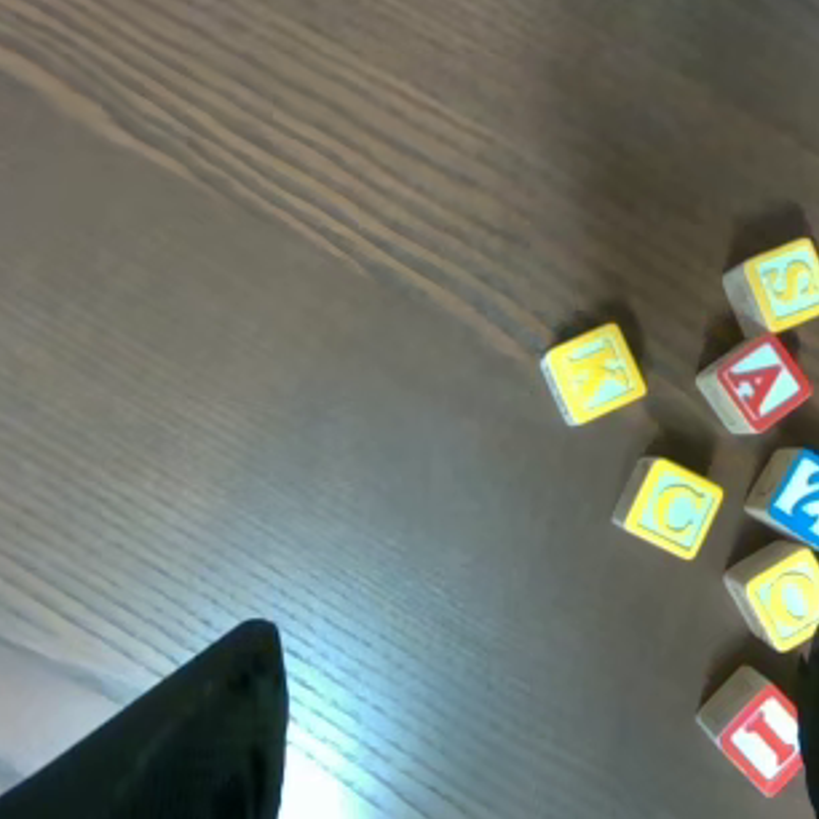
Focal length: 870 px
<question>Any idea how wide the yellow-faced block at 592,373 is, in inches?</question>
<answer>1.3</answer>
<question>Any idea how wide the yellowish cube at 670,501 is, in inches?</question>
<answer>1.3</answer>
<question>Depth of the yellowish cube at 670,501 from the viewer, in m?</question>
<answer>0.327</answer>
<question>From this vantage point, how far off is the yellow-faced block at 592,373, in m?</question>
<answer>0.329</answer>
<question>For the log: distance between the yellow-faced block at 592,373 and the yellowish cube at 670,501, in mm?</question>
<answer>56</answer>
